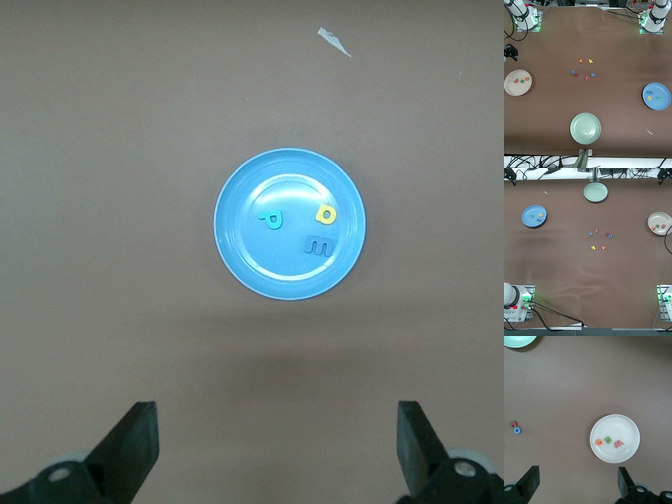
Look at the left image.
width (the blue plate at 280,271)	200 mm
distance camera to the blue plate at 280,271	553 mm
